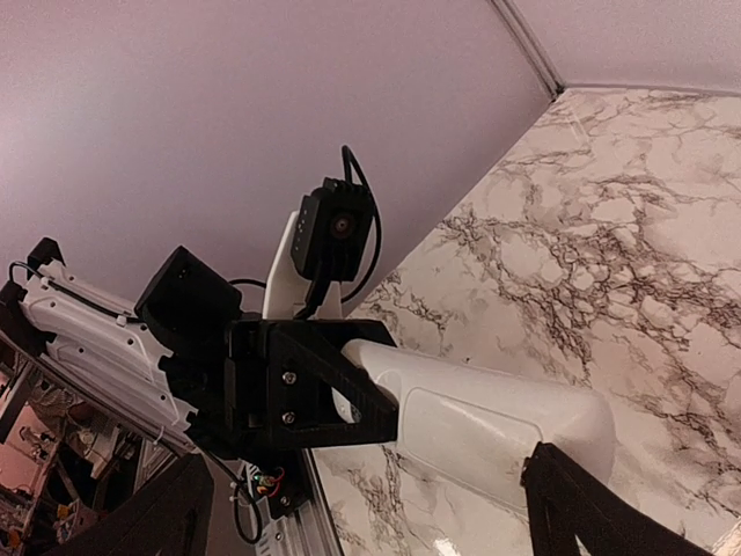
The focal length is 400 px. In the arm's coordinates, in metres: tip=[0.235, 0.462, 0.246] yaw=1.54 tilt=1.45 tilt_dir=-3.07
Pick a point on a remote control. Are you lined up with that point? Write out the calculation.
Remote control: pixel (486, 423)
Going straight down, the gripper lands: below the picture
Gap right in the picture ~ 0.023 m
Gap up in the picture ~ 0.018 m
Picture right, in the arm's axes = (cos(yaw), sin(yaw)) = (cos(1.54), sin(1.54)) = (0.031, 1.000)
Picture up, in the arm's axes = (-sin(yaw), cos(yaw)) = (-1.000, 0.031)
Move = gap right * picture right + gap up * picture up = 0.023 * (0.031, 1.000) + 0.018 * (-1.000, 0.031) = (-0.017, 0.024) m
New position = tip + move = (0.235, 0.462) + (-0.017, 0.024) = (0.218, 0.486) m
Length of the move = sqrt((-0.017)**2 + 0.024**2) = 0.029 m
Lined up (within 0.02 m)? 0.029 >= 0.02, so no
